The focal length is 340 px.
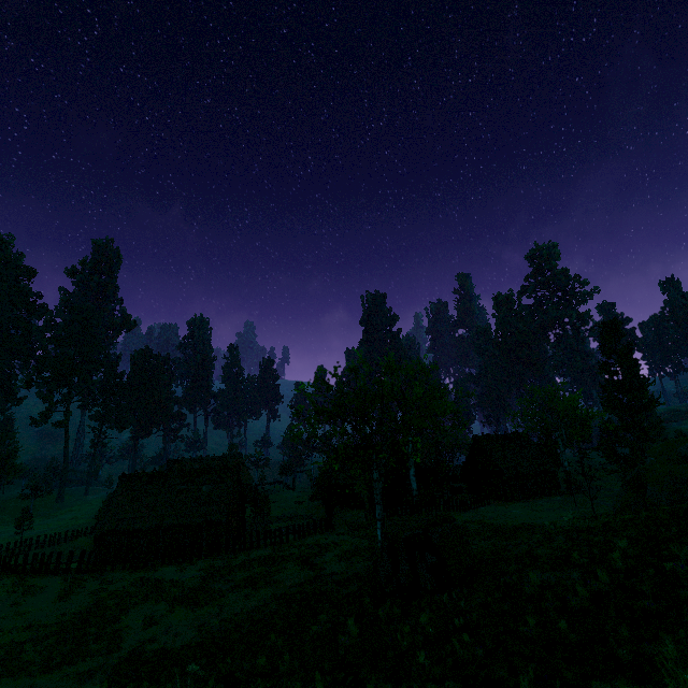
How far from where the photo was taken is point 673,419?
76.9m

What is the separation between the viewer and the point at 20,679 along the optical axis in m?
12.9

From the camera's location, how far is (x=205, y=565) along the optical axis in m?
23.2

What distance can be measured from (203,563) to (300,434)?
16288mm

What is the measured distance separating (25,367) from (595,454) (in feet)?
400

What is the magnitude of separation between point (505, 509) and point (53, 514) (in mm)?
65929

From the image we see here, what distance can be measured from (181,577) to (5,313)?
245 feet

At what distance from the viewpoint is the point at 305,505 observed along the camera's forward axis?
166 feet

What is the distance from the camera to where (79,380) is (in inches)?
2459

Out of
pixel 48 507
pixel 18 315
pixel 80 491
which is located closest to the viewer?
pixel 48 507

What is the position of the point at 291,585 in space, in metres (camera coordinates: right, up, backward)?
(-2.69, -12.43, -17.72)

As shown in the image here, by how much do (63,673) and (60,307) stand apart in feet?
279

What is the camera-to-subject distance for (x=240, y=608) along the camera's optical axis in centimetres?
1611

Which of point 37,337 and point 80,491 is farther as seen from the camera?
point 37,337

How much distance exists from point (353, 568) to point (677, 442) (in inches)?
914

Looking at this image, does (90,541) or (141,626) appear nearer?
(141,626)

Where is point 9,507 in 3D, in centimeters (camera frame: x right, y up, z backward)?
(-5247, -2569, -5391)

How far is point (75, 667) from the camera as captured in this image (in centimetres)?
1325

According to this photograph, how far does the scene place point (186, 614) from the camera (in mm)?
16422

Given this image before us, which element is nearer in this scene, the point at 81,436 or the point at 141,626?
the point at 141,626

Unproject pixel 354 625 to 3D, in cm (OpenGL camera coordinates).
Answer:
(30, -824, -1009)

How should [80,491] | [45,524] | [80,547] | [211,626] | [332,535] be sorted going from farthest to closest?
[80,491]
[45,524]
[80,547]
[332,535]
[211,626]

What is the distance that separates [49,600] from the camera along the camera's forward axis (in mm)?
18656
